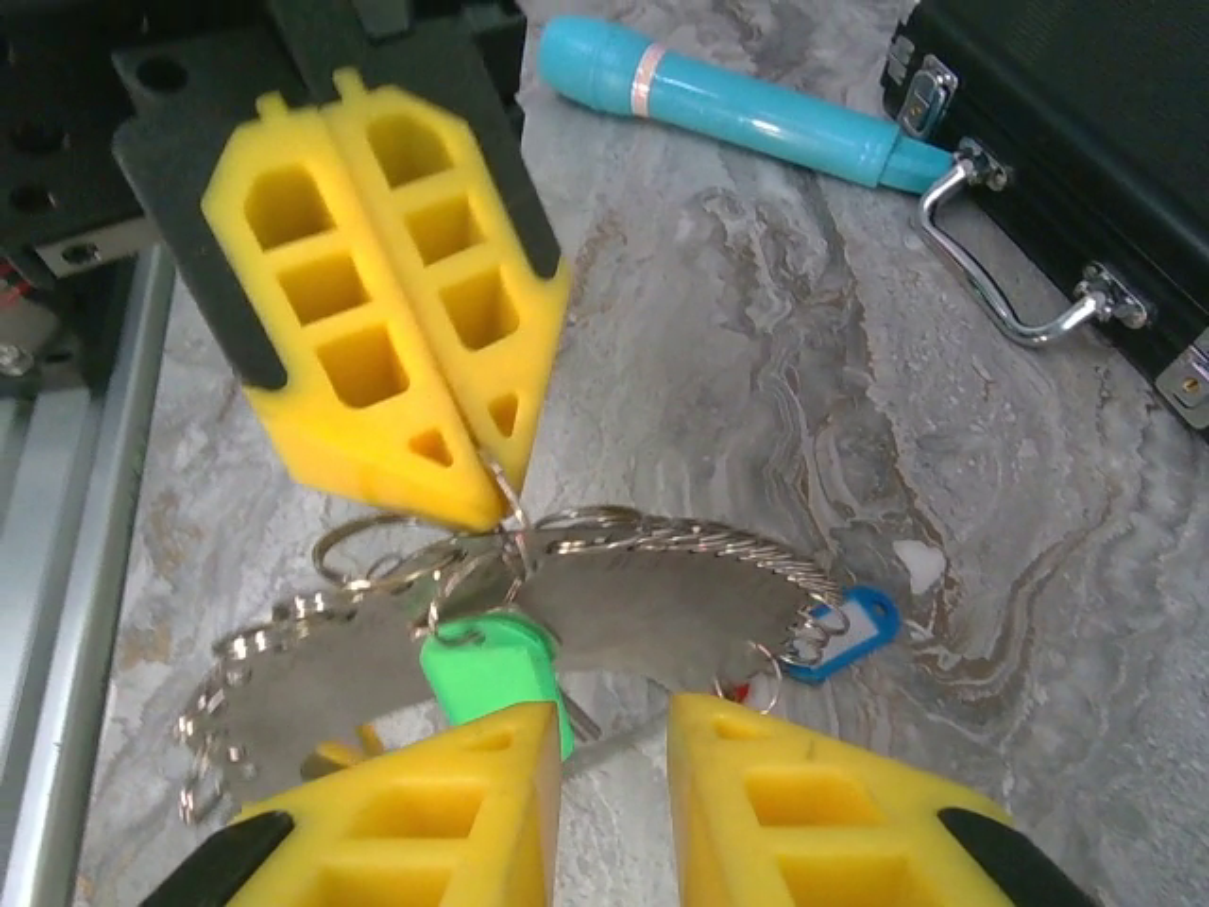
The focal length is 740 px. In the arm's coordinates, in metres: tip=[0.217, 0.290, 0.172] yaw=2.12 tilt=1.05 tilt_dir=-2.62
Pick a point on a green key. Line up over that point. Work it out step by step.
Green key: pixel (488, 666)
Spot straight below the gripper: (597, 867)
Error right in the picture ~ -0.020 m
Error up in the picture ~ 0.018 m
Picture right, in the arm's axes = (cos(yaw), sin(yaw)) = (cos(2.12), sin(2.12)) = (-0.522, 0.853)
Picture up, in the arm's axes = (-sin(yaw), cos(yaw)) = (-0.853, -0.522)
Move = error right * picture right + error up * picture up = -0.020 * (-0.522, 0.853) + 0.018 * (-0.853, -0.522) = (-0.005, -0.026) m
New position = tip + move = (0.217, 0.290) + (-0.005, -0.026) = (0.212, 0.264) m
Length of the move = sqrt((-0.005)**2 + (-0.026)**2) = 0.026 m
Lined up before moving (within 0.02 m)? 0.026 >= 0.02, so no
